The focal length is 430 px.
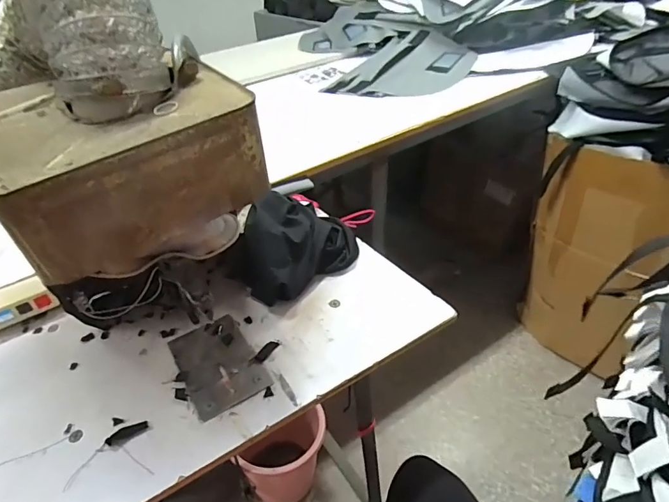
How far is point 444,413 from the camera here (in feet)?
4.064

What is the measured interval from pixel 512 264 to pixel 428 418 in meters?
0.580

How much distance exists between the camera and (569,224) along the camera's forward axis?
1.169 metres

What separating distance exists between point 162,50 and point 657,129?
40.69 inches

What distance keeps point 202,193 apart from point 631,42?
1.154 m

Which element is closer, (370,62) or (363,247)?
(363,247)

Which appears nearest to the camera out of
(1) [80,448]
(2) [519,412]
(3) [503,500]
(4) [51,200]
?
(4) [51,200]

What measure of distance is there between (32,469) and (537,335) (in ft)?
4.461

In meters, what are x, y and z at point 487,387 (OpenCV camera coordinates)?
(0.429, 0.388, 1.274)

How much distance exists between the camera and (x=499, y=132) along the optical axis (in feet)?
4.713

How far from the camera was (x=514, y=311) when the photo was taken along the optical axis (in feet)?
4.799

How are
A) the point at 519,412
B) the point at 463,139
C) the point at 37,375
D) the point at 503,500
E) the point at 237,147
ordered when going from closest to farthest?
the point at 237,147 < the point at 37,375 < the point at 503,500 < the point at 519,412 < the point at 463,139

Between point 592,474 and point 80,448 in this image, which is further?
point 592,474

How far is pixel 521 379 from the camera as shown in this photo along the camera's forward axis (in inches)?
51.51

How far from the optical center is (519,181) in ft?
4.633

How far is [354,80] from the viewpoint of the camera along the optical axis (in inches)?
47.42

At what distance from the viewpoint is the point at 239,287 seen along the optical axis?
2.135 feet

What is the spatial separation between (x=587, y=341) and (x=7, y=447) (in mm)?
1322

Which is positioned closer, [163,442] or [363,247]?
[163,442]

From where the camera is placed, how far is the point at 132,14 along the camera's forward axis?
1.214 ft

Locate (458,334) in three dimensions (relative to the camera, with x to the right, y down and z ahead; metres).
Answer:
(0.350, 0.241, 1.280)

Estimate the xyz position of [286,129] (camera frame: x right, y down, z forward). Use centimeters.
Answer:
(-12.7, -31.0, 109.2)

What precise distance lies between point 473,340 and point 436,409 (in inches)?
8.94
